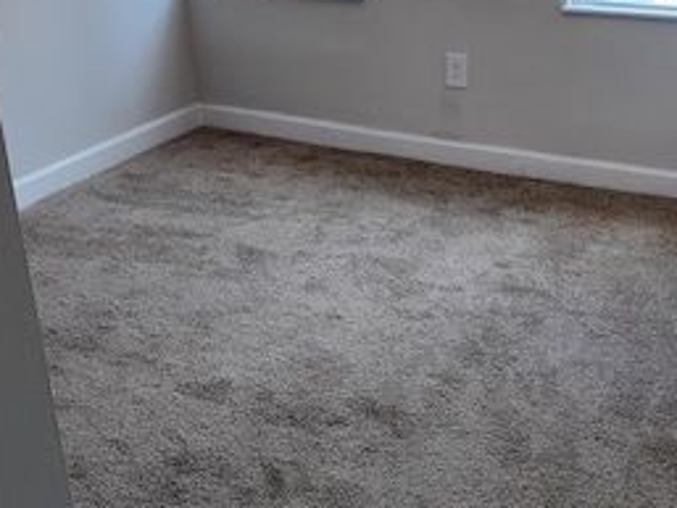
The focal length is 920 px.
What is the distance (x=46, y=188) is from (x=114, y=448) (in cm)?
175

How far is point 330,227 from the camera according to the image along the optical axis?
336cm

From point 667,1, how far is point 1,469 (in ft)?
9.37

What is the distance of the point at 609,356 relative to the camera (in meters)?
2.49

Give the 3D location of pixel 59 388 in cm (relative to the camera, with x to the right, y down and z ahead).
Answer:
(-72, 35, 248)

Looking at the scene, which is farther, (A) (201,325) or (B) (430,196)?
(B) (430,196)

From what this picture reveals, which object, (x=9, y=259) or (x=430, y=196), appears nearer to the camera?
(x=9, y=259)

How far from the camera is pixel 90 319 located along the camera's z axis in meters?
2.81

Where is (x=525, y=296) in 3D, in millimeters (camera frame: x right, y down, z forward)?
(586, 131, 2834)

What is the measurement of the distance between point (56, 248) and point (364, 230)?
106cm

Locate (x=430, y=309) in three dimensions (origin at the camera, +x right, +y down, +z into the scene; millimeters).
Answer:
(284, 167, 2788)

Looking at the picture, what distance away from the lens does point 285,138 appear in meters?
4.27

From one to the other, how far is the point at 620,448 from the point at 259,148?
2463mm

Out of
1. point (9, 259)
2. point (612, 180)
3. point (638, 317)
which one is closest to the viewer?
point (9, 259)

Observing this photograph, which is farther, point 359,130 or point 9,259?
point 359,130

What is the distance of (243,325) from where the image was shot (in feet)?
9.00

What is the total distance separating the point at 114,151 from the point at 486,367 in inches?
85.7

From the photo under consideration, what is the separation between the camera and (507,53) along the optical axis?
3613mm

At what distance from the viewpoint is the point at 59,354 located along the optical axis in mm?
2635

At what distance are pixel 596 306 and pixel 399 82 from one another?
1.54 m

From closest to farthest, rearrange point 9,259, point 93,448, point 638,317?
point 9,259 < point 93,448 < point 638,317

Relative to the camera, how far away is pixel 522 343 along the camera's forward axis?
102 inches

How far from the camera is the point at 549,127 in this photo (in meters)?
3.65
